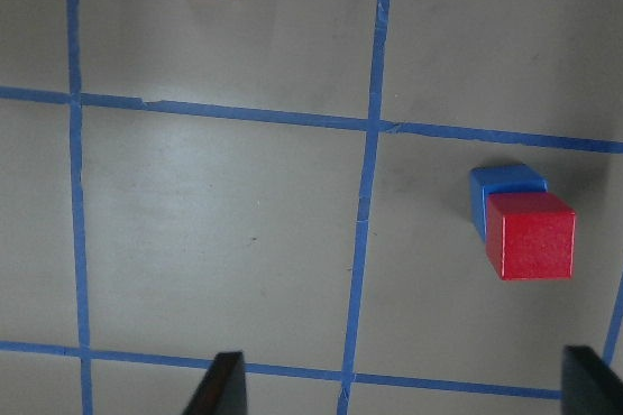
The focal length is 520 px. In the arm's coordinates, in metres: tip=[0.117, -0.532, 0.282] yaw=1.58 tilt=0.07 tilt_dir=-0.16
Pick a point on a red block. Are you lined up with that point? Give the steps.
Red block: at (530, 226)
Going straight down, the gripper lands at: (380, 180)
Error right in the image ≈ 0.097 m
Error up in the image ≈ -0.014 m
Image right, in the arm's axes = (cos(yaw), sin(yaw)) = (cos(1.58), sin(1.58)) = (-0.009, 1.000)
Image up, in the arm's axes = (-sin(yaw), cos(yaw)) = (-1.000, -0.009)
Move = error right * image right + error up * image up = 0.097 * (-0.009, 1.000) + (-0.014) * (-1.000, -0.009) = (0.013, 0.097) m
Goal = tip + move = (0.117, -0.532) + (0.013, 0.097) = (0.130, -0.435) m
Length of the move = sqrt(0.013^2 + 0.097^2) = 0.098 m
Lined up (within 0.02 m)? 0.098 >= 0.02, so no
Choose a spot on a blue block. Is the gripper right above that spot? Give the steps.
Blue block: at (507, 178)
Going straight down, the gripper lands at: (380, 180)
Error right in the image ≈ 0.097 m
Error up in the image ≈ 0.006 m
Image right, in the arm's axes = (cos(yaw), sin(yaw)) = (cos(1.58), sin(1.58)) = (-0.009, 1.000)
Image up, in the arm's axes = (-sin(yaw), cos(yaw)) = (-1.000, -0.009)
Move = error right * image right + error up * image up = 0.097 * (-0.009, 1.000) + 0.006 * (-1.000, -0.009) = (-0.007, 0.097) m
Goal = tip + move = (0.117, -0.532) + (-0.007, 0.097) = (0.110, -0.435) m
Length of the move = sqrt((-0.007)^2 + 0.097^2) = 0.097 m
Lined up (within 0.02 m)? 0.097 >= 0.02, so no
